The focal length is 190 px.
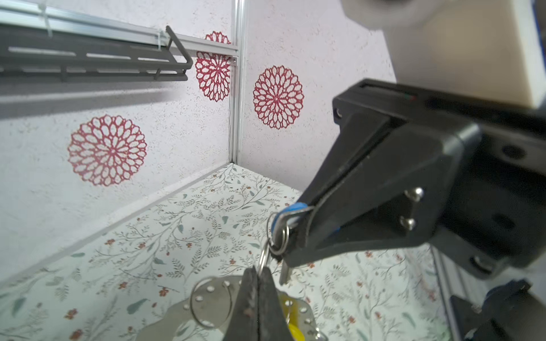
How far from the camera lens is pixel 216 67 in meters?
0.673

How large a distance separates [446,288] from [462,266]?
510 millimetres

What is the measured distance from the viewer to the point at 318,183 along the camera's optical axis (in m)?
0.098

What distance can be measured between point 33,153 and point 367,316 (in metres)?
0.701

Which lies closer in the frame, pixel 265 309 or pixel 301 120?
pixel 265 309

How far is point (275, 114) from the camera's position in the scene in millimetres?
731

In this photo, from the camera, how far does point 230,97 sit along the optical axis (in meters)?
0.777

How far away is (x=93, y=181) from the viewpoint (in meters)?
0.464

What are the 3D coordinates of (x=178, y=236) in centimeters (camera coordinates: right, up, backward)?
(-19.7, -15.9, -48.1)

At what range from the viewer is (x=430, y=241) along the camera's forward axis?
10.3 cm

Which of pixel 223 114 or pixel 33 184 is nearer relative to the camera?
pixel 33 184

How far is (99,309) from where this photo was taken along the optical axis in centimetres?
33.2

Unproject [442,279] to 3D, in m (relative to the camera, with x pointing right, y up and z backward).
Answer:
(0.432, -0.240, -0.441)

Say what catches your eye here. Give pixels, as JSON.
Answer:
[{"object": "keyring", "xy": [212, 295]}]

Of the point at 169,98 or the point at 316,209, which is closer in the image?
the point at 316,209

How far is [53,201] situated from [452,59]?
62.1 centimetres

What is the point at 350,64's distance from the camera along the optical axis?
0.552 meters

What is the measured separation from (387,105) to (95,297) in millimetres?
503
